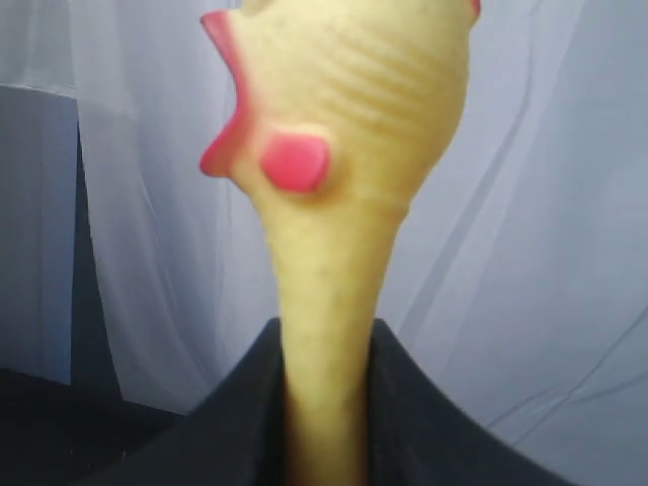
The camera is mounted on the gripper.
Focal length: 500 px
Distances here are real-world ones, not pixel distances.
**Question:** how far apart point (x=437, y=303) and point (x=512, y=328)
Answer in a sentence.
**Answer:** The 3D distance between point (x=437, y=303) and point (x=512, y=328) comes to 7.3 cm.

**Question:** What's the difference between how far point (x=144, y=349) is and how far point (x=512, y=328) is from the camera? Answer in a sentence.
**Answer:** How much farther point (x=144, y=349) is than point (x=512, y=328) from the camera: 22.5 cm.

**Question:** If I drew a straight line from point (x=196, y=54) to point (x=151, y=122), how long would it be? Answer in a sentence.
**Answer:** Measured point to point, point (x=196, y=54) and point (x=151, y=122) are 9.2 cm apart.

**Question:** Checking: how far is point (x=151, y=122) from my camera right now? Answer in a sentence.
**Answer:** Relative to the camera, point (x=151, y=122) sits at a depth of 48.2 cm.

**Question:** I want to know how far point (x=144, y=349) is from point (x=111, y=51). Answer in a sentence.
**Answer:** distance from point (x=144, y=349) to point (x=111, y=51) is roughly 41.1 cm

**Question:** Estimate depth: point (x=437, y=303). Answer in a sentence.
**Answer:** Point (x=437, y=303) is at a depth of 47.4 cm.

